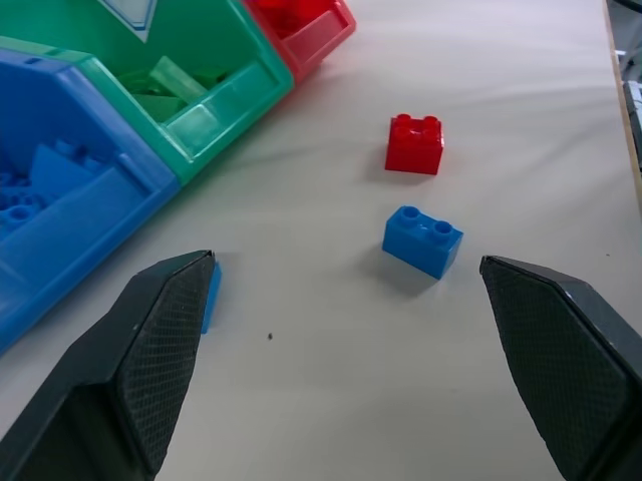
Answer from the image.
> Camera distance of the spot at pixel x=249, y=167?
25.1cm
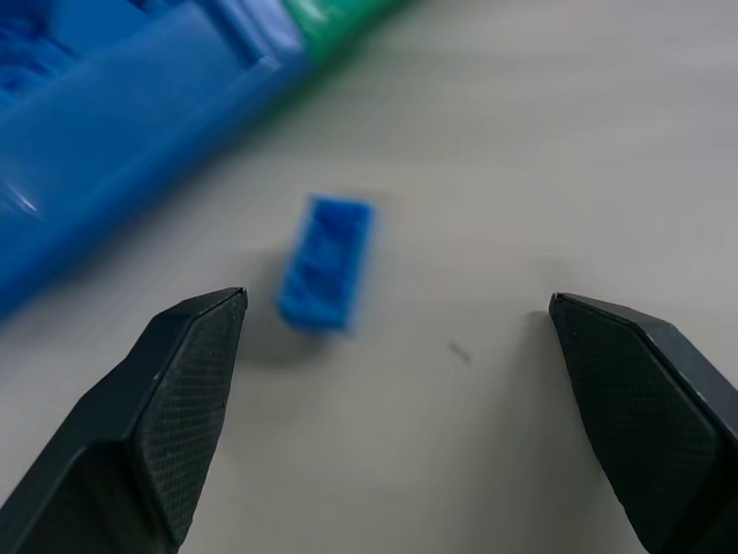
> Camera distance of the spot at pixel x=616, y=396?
7.5cm
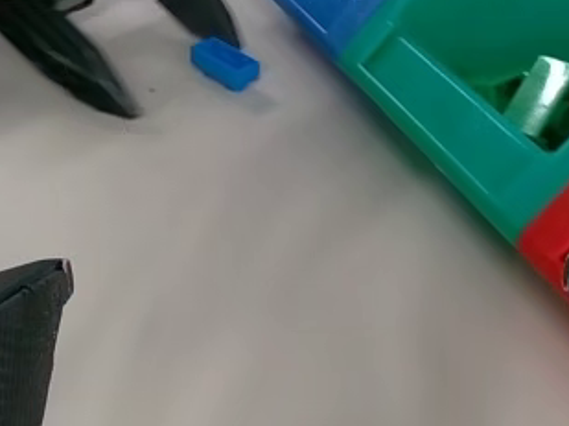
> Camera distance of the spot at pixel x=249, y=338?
22.4cm
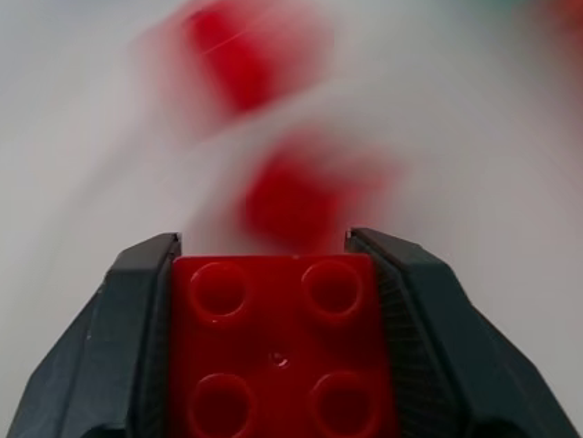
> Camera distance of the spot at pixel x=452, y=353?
6.5cm
